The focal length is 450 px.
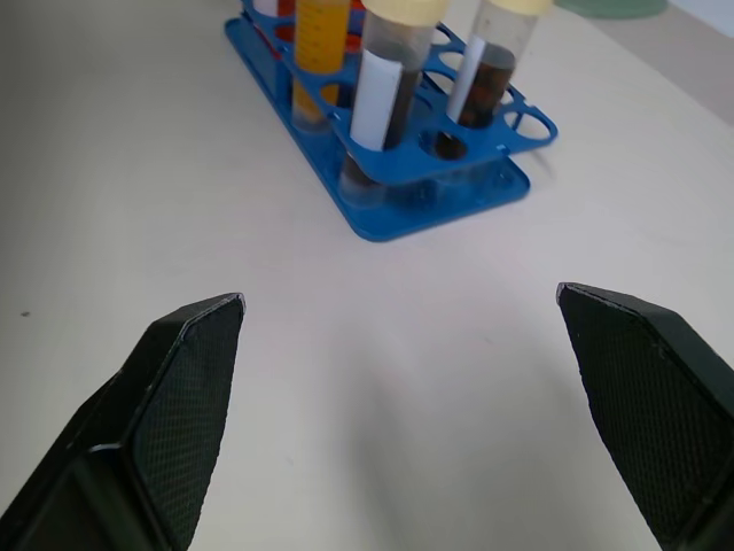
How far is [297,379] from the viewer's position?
194mm

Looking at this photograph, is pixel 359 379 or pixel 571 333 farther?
pixel 359 379

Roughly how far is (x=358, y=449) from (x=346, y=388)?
2.6 cm

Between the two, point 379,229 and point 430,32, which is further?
point 379,229

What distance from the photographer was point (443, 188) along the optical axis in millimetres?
277

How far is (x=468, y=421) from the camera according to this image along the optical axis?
19.3 cm

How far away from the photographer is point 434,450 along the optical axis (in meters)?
0.184

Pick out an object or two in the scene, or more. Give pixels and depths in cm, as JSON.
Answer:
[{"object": "rack", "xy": [436, 211], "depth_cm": 26.5}]

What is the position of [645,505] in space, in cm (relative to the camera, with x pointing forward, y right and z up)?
(7.2, 4.5, -3.7)

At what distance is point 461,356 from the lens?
8.37 inches

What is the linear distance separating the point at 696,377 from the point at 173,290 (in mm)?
200

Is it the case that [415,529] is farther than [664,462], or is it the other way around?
[415,529]

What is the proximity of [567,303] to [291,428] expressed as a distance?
125mm

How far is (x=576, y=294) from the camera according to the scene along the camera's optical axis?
3.61 inches

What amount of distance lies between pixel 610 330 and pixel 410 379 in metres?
0.129

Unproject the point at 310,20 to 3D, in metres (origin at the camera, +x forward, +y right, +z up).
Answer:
(0.239, -0.028, 0.138)

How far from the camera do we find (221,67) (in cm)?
32.9

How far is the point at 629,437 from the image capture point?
0.247 feet
